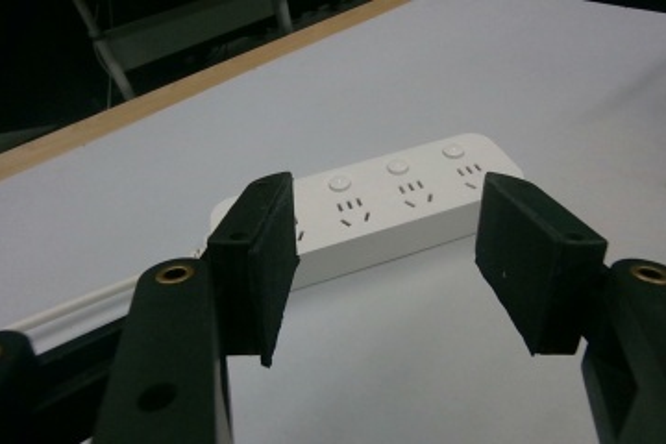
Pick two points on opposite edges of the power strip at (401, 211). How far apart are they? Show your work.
Real span ≈ 7.3 cm
Endpoints: (384, 156), (414, 252)
Apparent span = sqrt((414 - 384)^2 + (252 - 156)^2) = 101 px
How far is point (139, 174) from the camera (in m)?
0.36
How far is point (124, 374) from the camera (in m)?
0.05
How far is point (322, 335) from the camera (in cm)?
23.3
